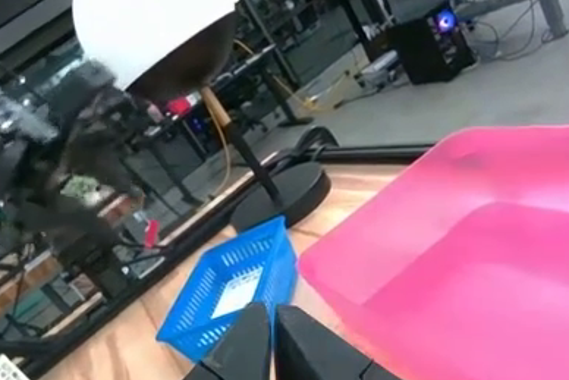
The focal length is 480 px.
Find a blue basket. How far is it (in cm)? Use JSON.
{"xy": [230, 261], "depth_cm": 54.3}
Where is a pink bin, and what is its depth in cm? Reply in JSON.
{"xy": [511, 273], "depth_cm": 32.8}
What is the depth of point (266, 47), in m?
4.547
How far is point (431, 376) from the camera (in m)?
0.290
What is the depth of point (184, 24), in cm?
53.2
